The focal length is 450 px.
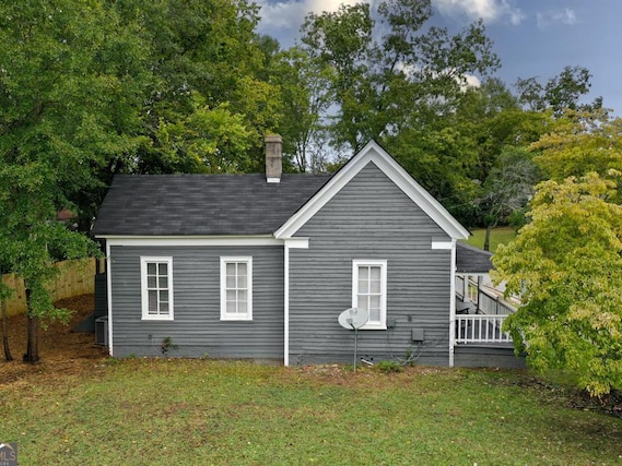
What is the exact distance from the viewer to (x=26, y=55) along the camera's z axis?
35.1ft

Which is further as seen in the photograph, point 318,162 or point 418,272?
point 318,162

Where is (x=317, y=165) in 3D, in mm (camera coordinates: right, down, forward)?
(547, -5762, 38223)

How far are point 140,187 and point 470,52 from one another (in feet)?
95.1

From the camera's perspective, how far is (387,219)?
12422mm

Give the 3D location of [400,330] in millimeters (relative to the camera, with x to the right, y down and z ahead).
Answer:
(2488, 2707, 12566)

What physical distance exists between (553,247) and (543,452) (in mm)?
3882

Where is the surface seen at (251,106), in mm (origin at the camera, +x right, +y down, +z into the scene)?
(-2927, -6274, 22140)

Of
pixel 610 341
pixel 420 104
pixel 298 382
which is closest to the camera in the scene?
pixel 610 341

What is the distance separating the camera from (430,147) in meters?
31.5

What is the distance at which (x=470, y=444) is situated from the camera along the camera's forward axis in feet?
26.3

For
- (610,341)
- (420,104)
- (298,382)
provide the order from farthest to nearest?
(420,104) > (298,382) > (610,341)

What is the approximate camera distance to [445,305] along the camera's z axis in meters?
12.5

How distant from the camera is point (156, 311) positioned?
13.0 m

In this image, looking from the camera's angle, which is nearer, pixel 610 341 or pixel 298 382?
pixel 610 341

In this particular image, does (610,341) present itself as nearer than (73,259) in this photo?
Yes

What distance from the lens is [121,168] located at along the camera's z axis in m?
19.5

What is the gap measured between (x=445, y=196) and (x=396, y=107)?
320 inches

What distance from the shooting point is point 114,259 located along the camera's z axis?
42.1 ft

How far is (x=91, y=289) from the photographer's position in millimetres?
22803

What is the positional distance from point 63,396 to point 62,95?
22.9ft

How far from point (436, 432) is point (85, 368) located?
9.15 m

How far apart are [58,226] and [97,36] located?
4.96 metres
